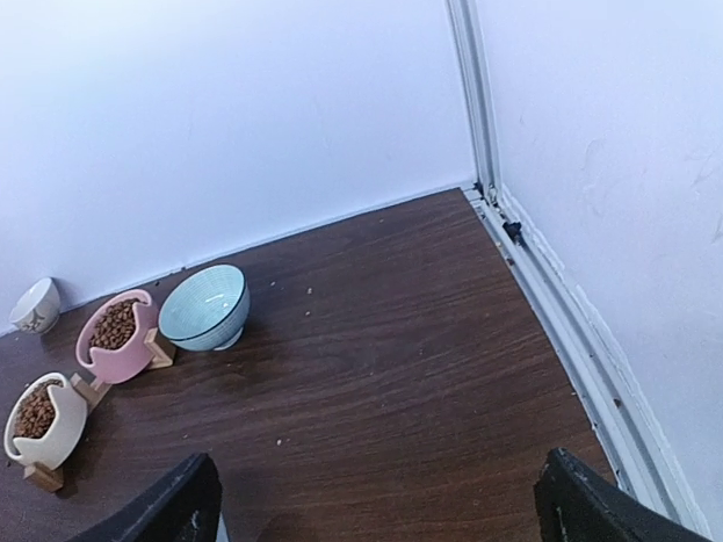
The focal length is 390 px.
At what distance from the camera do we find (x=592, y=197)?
0.974 ft

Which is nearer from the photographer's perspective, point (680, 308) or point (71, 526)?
point (680, 308)

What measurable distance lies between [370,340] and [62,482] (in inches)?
15.71

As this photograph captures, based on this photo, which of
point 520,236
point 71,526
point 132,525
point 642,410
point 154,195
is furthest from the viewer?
point 154,195

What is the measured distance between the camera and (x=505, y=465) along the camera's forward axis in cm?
24.8

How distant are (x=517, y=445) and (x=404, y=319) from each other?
0.546 feet

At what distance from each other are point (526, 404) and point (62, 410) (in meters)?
0.47

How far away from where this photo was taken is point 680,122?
163 millimetres

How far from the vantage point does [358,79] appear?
46.3cm

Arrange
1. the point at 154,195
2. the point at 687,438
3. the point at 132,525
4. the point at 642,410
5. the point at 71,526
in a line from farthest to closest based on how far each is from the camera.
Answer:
the point at 154,195 → the point at 71,526 → the point at 642,410 → the point at 687,438 → the point at 132,525

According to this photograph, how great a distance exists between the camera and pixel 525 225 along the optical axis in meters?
0.47

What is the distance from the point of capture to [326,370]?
362mm

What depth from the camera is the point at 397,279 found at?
43.0cm

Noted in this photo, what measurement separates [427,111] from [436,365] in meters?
0.34

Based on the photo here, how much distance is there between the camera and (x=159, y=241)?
57.7 centimetres

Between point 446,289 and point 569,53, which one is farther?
point 446,289

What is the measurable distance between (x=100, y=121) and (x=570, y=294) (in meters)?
0.64

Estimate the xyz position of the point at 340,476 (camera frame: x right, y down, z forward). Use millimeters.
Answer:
(-17, 159, 278)

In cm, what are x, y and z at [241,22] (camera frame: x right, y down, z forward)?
(-14.9, -30.4, 40.2)

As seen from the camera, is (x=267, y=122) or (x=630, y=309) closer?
(x=630, y=309)

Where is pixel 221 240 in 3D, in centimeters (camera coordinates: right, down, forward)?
(-22.0, -4.7, 58.9)

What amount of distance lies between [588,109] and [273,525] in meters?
0.41

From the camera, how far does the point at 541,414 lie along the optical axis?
0.880 feet
